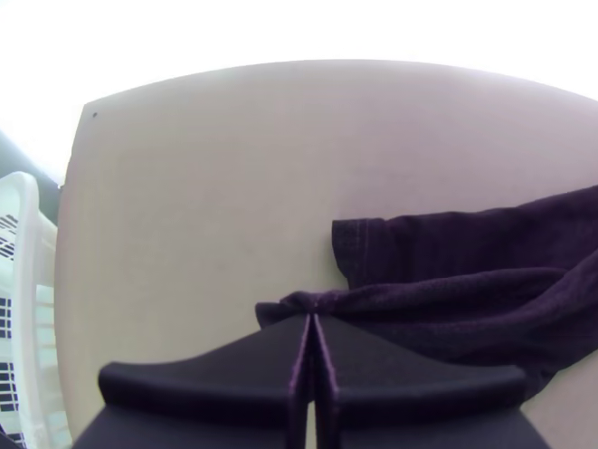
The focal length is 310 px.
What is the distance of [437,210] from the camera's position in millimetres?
242

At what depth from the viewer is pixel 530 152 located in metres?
0.27

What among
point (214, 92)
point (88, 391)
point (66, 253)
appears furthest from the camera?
point (214, 92)

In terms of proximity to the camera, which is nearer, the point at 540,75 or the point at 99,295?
the point at 99,295

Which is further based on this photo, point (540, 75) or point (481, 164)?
point (540, 75)

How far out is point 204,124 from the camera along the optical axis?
265 millimetres

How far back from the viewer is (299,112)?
0.885 feet

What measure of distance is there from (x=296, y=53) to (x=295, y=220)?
0.20 m

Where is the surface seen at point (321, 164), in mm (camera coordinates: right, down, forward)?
(18, -50, 253)

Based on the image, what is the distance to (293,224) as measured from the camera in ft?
0.78

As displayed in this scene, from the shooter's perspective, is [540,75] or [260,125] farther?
[540,75]

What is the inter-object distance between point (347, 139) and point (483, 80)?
0.21 meters

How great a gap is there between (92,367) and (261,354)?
22.8cm

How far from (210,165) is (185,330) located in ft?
0.44

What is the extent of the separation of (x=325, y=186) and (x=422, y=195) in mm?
82

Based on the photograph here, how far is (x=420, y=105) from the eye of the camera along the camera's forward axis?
278 mm

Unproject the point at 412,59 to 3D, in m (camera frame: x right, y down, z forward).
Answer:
(0.128, -0.191, 0.306)

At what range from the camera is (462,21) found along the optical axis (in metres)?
0.35

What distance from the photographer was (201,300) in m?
0.22

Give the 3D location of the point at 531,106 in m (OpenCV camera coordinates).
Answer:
(0.291, -0.154, 0.293)

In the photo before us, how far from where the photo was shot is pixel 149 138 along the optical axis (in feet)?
0.86

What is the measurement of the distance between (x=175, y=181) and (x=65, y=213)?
0.400 feet

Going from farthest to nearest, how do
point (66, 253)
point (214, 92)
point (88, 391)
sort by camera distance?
1. point (214, 92)
2. point (66, 253)
3. point (88, 391)
